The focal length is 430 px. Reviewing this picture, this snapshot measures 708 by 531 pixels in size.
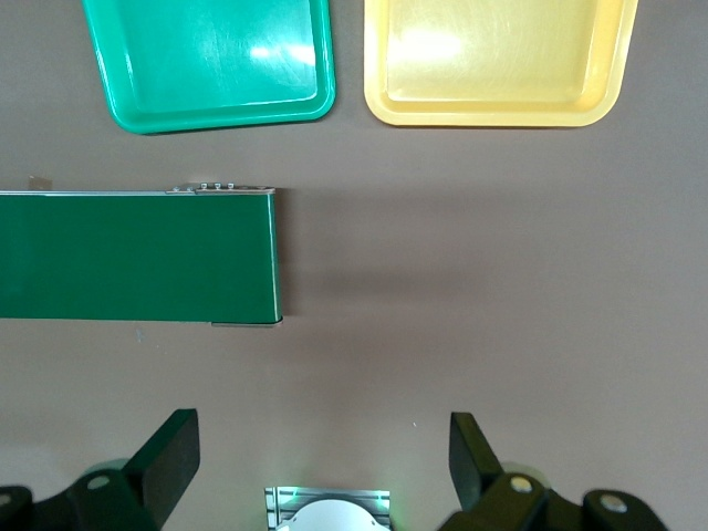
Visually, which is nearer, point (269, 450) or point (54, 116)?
point (54, 116)

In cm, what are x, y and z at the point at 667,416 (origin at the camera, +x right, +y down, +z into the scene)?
(43.9, 21.1, 59.8)

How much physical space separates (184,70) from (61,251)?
0.25 m

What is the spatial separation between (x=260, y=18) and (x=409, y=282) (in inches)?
13.67

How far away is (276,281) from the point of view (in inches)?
19.28

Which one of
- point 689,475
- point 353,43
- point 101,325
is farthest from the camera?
point 689,475

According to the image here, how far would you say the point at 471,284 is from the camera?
54.7 cm

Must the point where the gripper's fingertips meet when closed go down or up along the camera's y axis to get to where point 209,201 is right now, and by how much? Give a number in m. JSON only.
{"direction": "up", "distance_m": 0.129}

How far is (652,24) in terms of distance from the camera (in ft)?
1.45

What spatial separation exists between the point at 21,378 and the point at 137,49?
503 mm

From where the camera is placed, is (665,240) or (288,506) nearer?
(665,240)

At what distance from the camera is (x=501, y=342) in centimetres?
57.3

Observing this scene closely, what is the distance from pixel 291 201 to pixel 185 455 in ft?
1.34

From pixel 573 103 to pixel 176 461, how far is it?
1.643 ft

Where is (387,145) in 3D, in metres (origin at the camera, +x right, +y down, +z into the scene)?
(0.036, -0.141, 0.495)

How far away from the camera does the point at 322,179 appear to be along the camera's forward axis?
511 mm

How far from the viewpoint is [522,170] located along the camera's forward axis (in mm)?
497

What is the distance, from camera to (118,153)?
1.676 ft

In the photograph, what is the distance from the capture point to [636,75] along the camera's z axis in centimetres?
45.8

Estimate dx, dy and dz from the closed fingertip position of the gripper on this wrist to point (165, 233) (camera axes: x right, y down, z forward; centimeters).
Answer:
(-19.9, -9.6, 30.3)

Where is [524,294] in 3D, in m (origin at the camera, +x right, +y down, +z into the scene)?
(0.216, 0.035, 0.548)

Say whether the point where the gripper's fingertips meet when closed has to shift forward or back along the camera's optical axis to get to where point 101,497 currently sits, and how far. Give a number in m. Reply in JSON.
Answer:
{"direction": "back", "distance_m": 0.064}

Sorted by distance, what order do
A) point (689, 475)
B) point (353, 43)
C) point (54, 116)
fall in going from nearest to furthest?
point (353, 43) → point (54, 116) → point (689, 475)

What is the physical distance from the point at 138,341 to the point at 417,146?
45.8 centimetres

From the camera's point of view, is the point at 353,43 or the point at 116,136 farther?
the point at 116,136

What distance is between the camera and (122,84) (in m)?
0.47

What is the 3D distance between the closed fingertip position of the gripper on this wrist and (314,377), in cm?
45.3
